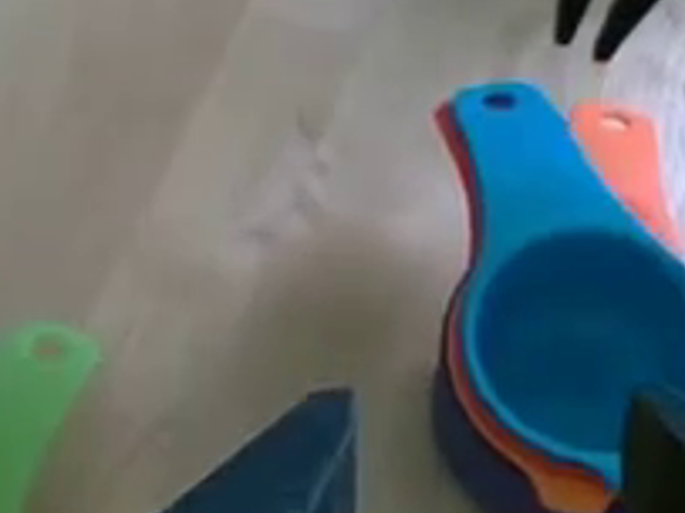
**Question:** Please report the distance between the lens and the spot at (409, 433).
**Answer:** about 342 millimetres

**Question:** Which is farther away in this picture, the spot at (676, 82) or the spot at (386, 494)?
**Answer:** the spot at (676, 82)

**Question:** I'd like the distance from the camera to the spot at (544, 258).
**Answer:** about 308 millimetres

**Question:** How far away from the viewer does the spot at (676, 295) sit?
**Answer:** about 304 millimetres

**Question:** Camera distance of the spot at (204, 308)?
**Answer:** about 359 millimetres

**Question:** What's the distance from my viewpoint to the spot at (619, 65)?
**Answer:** about 427 millimetres

